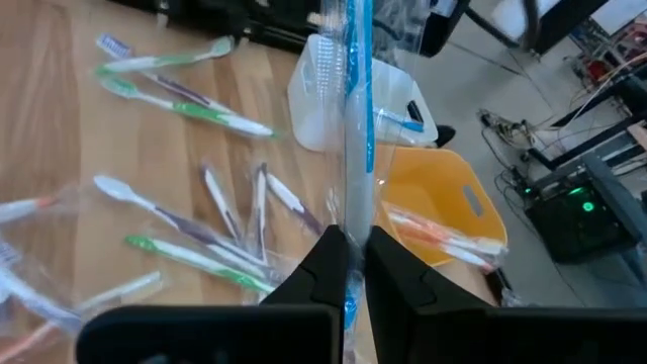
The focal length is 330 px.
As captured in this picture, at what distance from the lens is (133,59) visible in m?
0.358

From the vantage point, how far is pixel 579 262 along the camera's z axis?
95.19 inches

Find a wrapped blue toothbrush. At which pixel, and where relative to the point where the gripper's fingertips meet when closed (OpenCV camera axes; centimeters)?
[356,152], offset (-0.1, -2.8, -1.3)

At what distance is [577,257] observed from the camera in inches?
93.44

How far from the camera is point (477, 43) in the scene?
14.568ft

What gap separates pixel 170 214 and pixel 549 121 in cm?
395.8

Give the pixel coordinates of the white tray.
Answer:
[398, 106]

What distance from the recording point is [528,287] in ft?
6.962

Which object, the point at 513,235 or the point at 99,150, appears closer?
the point at 99,150

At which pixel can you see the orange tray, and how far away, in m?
(444, 206), 0.486 m

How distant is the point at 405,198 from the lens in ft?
1.548

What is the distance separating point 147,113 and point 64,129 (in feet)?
0.236

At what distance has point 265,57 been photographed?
0.488 m

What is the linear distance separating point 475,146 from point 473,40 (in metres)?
2.333

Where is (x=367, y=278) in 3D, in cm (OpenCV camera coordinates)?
(1.2, 2.6, 9.0)

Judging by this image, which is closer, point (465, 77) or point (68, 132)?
point (68, 132)

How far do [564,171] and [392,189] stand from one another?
2.894 meters

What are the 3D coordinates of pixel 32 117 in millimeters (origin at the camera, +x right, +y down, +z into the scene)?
(-245, -55, 275)

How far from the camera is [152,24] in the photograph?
1.320 ft

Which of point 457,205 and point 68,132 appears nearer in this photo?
point 68,132
